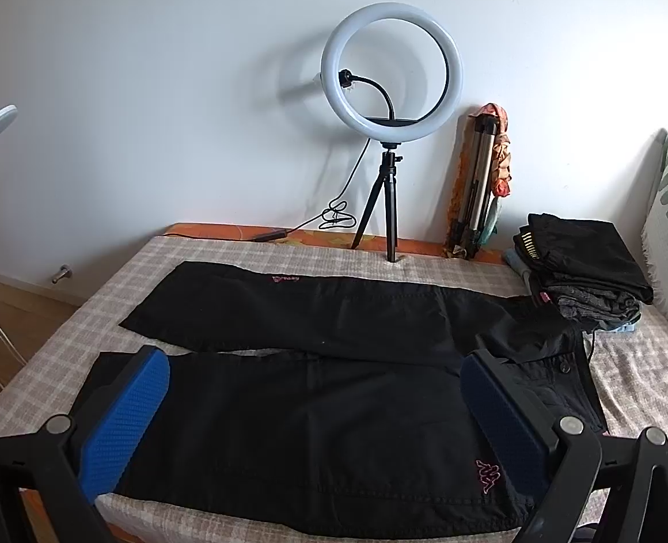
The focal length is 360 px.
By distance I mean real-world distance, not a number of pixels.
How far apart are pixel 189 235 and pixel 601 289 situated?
0.837 metres

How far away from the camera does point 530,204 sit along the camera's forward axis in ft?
2.325

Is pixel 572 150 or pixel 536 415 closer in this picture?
pixel 536 415

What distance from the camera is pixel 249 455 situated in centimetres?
31.7

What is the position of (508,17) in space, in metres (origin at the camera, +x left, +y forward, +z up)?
(-0.363, 0.504, 0.493)

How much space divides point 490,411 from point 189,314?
48.5cm

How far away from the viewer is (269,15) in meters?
0.554

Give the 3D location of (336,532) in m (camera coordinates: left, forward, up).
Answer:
(-0.007, 0.253, -0.235)

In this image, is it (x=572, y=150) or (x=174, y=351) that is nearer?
(x=174, y=351)

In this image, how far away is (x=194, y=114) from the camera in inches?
26.50

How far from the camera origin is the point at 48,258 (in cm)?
93.5

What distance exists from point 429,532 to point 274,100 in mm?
745

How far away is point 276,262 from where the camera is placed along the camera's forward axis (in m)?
0.666

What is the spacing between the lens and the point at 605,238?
1.793ft

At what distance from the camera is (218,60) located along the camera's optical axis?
60.9 cm

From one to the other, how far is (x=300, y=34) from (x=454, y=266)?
55.8 centimetres

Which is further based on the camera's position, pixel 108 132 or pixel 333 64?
pixel 108 132

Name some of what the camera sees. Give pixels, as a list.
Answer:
- ring light (392, 73)
